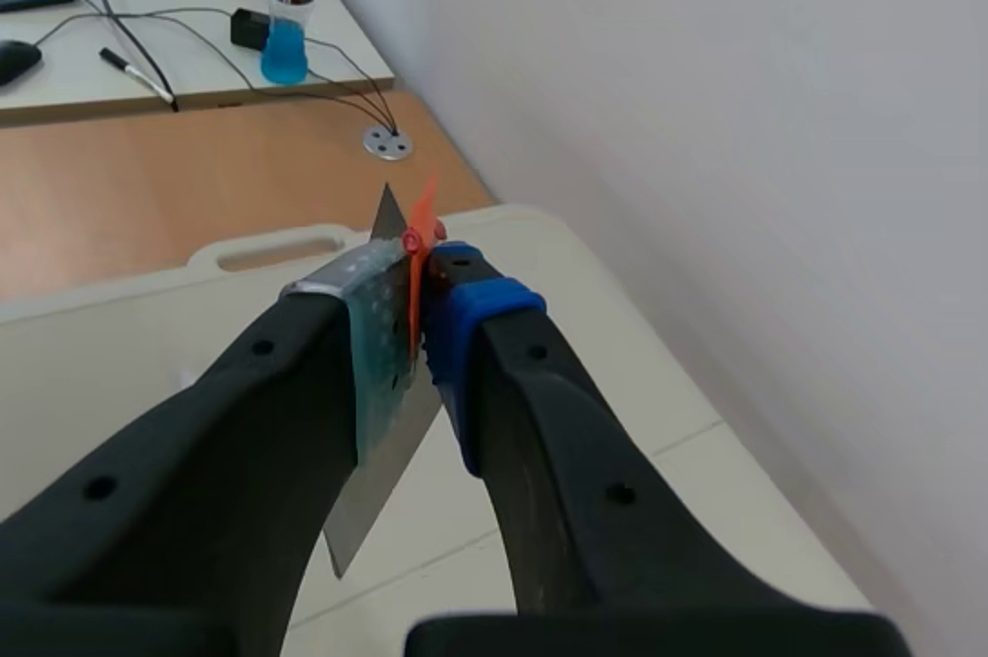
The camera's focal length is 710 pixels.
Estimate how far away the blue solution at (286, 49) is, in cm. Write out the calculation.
Physical size: about 8.9 cm
Opposite edges: (281, 84), (290, 23)
Apparent size = sqrt((290 - 281)^2 + (84 - 23)^2) = 62 px
Distance from the camera = focal length * physical size / apparent size = 710 * 8.9 / 62 = 101.9 cm
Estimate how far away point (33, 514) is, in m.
0.060
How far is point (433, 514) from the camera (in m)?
0.457
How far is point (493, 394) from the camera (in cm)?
9.5
